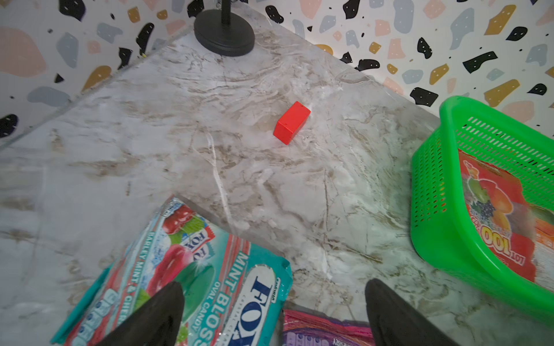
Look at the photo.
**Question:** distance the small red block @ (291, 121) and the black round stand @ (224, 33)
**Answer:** About 212 millimeters apart.

